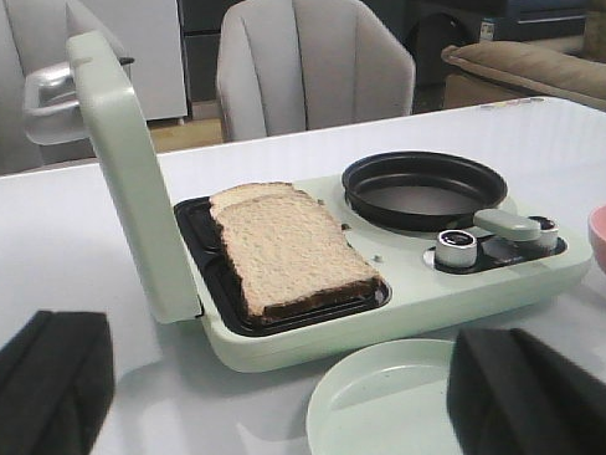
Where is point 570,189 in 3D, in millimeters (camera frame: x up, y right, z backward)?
(49, 345, -803)

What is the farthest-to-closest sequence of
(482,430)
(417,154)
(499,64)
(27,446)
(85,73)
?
(499,64) > (417,154) > (85,73) > (482,430) > (27,446)

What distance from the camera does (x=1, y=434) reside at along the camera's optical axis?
0.08m

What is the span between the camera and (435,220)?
1.851ft

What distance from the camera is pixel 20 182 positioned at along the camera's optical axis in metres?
0.83

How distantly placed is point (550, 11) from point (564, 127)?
4.202 feet

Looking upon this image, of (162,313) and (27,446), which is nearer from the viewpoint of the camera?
(27,446)

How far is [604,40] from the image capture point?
1801 mm

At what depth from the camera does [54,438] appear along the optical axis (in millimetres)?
81

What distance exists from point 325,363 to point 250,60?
1021 mm

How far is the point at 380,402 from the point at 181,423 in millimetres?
146

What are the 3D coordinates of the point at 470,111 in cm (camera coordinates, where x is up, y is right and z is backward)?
(20.8, 29.8, -110.0)

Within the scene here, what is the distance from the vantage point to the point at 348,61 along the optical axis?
145.9cm

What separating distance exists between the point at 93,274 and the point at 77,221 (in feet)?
0.43

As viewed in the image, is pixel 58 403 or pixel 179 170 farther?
pixel 179 170

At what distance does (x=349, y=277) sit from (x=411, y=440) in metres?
0.12

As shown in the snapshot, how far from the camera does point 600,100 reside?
149.9 centimetres

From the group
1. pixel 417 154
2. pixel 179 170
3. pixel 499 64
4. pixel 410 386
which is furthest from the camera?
pixel 499 64

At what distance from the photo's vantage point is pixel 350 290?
1.549 ft

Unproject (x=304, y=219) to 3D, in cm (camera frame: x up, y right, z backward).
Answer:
(0.7, 0.2, -53.0)

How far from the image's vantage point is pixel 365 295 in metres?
0.48

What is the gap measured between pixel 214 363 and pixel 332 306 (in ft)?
0.37

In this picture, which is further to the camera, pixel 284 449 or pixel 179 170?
pixel 179 170
